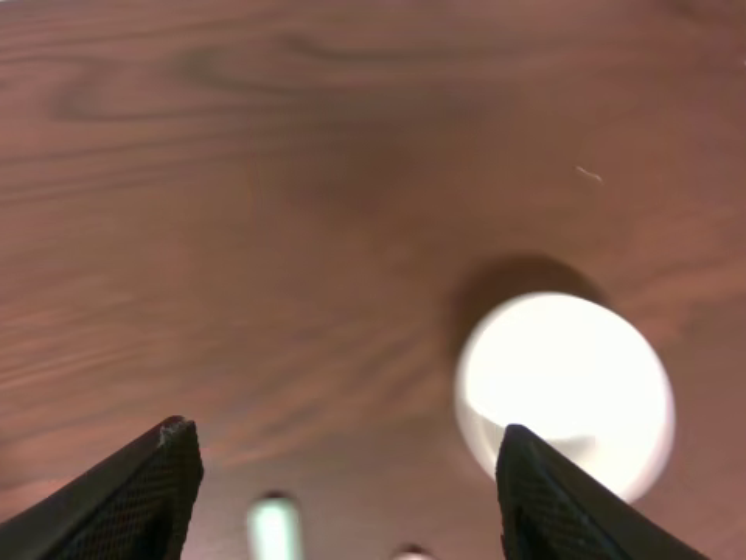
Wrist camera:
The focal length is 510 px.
> how much further does the gripper need to advance to be level with the white cup
(Unit: centimetres) Number only.
20.7
> Which way should I jog the tool to line it up with the white cup, left or right?
right
